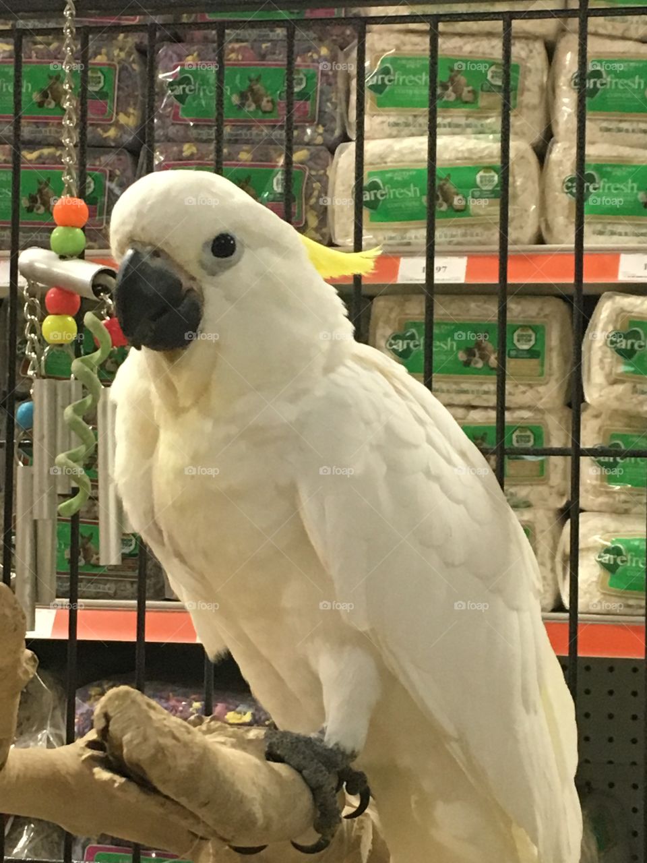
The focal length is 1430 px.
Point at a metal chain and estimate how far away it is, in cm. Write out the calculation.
Position in the image: (32, 330)
Opposite edges: (29, 281), (34, 379)
Apparent size = √((34 - 29)² + (379 - 281)²) = 98 px
True size ≈ 6.2 cm
Depth = focal length × true size / apparent size = 1430 × 6.2 / 98 = 90.5 cm
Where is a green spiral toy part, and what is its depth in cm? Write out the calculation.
Position in the image: (79, 412)
Opposite edges: (68, 517), (96, 317)
Apparent size = √((96 - 68)² + (517 - 317)²) = 202 px
True size ≈ 12.5 cm
Depth = focal length × true size / apparent size = 1430 × 12.5 / 202 = 88.5 cm
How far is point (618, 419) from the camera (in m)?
1.159
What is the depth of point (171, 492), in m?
0.854
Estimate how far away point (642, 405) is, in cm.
113.8
